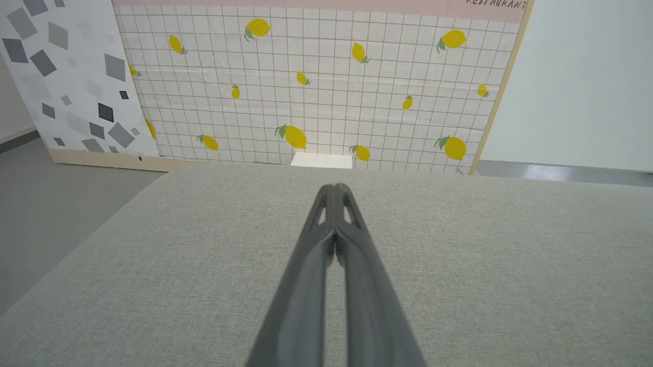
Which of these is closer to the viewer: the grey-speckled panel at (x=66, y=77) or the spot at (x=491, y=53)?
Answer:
The spot at (x=491, y=53) is closer to the camera.
